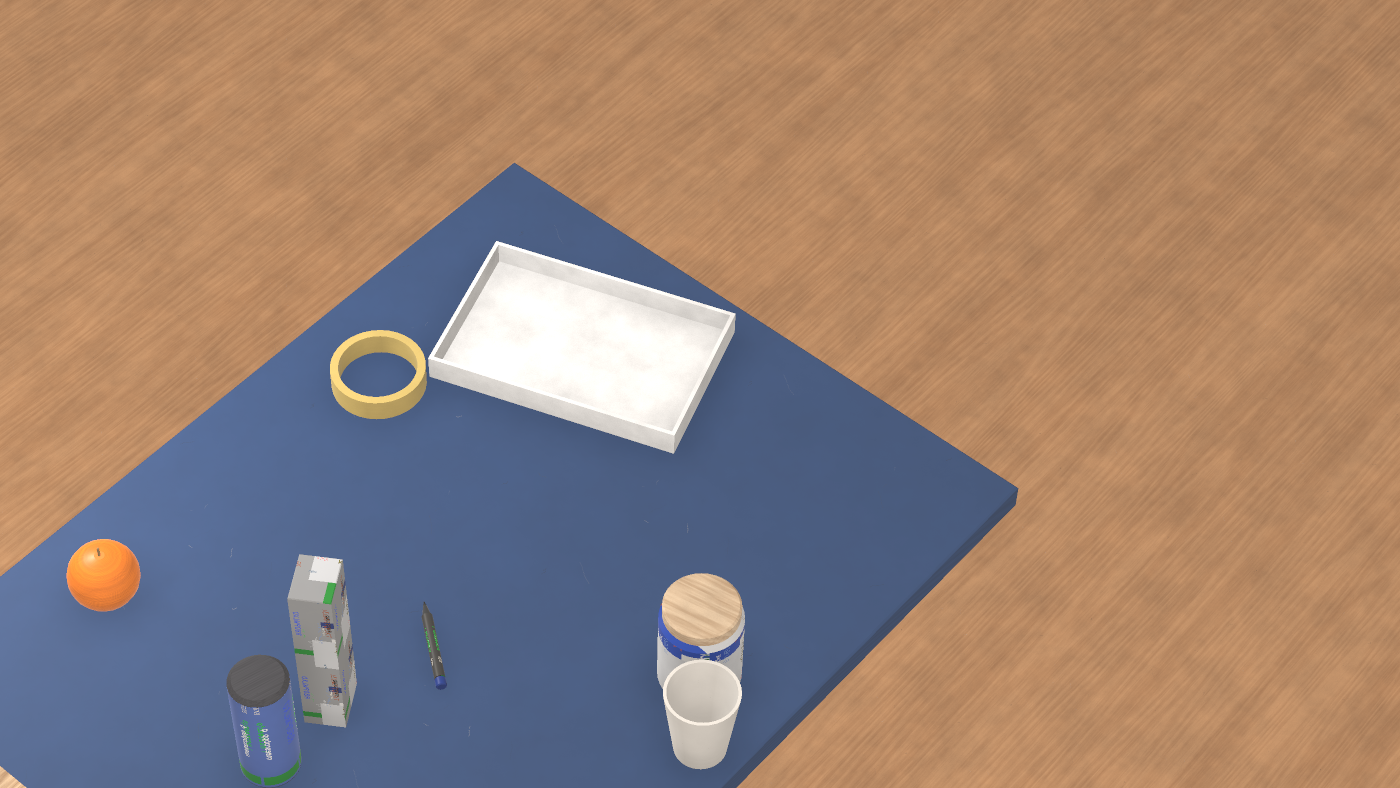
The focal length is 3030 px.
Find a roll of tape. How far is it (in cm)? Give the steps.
Position in the image: (376, 345)
Edge pixels: (330, 374), (425, 374)
Size in pixels = 425 − 330 = 95 px
True size ≈ 9.5 cm
Distance from the camera = focal length × true size / size in pixels = 3030 × 9.5 / 95 = 303.0 cm
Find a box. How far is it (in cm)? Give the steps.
Position in the image: (322, 640)
Edge pixels: (293, 643), (351, 637)
Size in pixels = √((351 − 293)² + (643 − 637)²) = 58 px
True size ≈ 5.2 cm
Distance from the camera = focal length × true size / size in pixels = 3030 × 5.2 / 58 = 271.7 cm
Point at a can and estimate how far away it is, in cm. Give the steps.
Position in the image: (264, 720)
Edge pixels: (233, 725), (295, 716)
Size in pixels = √((295 − 233)² + (725 − 716)²) = 63 px
True size ≈ 5.3 cm
Distance from the camera = focal length × true size / size in pixels = 3030 × 5.3 / 63 = 254.9 cm
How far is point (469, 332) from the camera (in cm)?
296.4
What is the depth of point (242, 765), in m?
2.62
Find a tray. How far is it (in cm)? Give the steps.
Position in the image: (583, 346)
Edge pixels: (458, 306), (707, 384)
Size in pixels = √((707 − 458)² + (384 − 306)²) = 261 px
True size ≈ 26.5 cm
Distance from the camera = focal length × true size / size in pixels = 3030 × 26.5 / 261 = 307.6 cm
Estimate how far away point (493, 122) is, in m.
4.18
